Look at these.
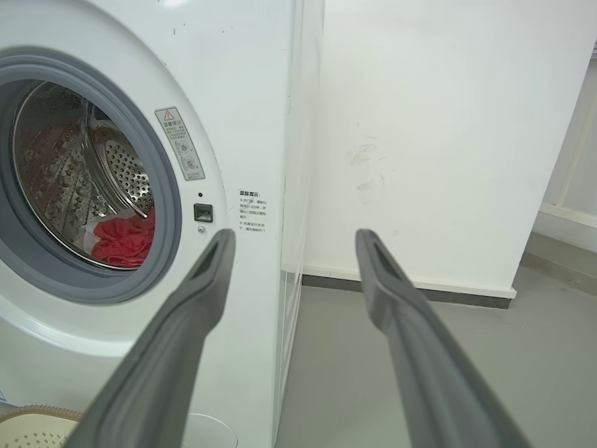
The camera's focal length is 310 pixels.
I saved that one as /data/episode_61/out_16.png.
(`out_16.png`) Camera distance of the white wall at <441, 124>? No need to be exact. 87cm from the camera.
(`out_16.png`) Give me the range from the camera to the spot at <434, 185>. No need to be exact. The depth is 93cm.
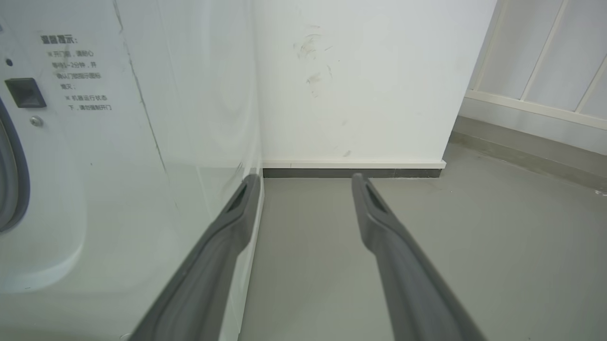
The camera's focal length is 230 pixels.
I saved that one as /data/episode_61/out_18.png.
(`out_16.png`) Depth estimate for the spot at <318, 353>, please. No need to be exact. That's 83cm.
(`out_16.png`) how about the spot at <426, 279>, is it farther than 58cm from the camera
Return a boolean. True
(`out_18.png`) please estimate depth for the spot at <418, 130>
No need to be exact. 85cm.
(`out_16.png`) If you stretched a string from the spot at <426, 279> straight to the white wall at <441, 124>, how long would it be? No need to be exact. About 50cm apart.
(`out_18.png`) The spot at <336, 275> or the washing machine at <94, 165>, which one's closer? Pretty sure it's the washing machine at <94, 165>.
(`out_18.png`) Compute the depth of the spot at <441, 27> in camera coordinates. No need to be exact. Somewhere near 67cm.
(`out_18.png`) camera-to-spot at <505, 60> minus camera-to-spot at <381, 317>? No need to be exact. 59cm, approximately.
